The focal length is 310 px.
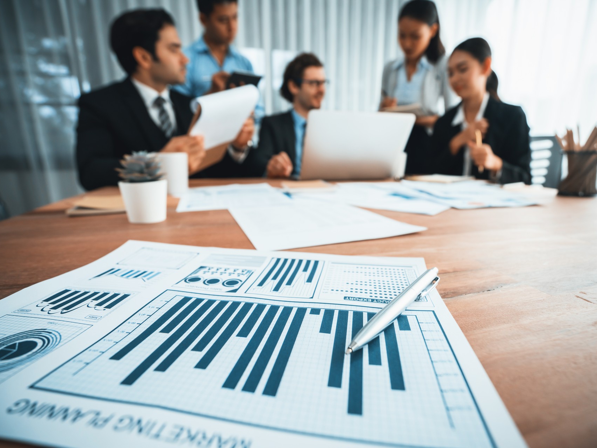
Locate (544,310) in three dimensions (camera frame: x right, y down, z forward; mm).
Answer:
(207, 73, 257)

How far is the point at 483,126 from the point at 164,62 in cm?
137

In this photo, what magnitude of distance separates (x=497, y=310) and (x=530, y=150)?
1318 mm

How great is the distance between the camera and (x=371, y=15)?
2.60 metres

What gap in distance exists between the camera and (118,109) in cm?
121

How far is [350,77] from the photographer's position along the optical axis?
267 centimetres

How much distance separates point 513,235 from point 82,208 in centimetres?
79

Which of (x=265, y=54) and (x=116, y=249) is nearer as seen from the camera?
(x=116, y=249)

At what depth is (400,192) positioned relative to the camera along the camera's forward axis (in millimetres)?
830

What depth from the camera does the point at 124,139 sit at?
4.01 feet

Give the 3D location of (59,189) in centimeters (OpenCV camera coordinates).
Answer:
(-172, -25, 231)

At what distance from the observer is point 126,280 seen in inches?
12.7

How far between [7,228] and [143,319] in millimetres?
479

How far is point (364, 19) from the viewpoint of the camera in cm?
261

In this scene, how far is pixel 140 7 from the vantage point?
2.24 m

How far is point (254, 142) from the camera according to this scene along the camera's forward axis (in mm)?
2452

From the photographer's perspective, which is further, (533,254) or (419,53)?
(419,53)

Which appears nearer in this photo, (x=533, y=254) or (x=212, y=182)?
(x=533, y=254)

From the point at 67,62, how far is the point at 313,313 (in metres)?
2.74

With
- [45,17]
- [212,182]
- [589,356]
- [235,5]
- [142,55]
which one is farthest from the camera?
[45,17]

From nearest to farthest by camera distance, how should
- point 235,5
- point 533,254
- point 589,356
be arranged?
point 589,356
point 533,254
point 235,5

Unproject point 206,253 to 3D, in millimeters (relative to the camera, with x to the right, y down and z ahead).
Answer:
(-117, 37, 401)

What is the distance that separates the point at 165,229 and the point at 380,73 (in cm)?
275
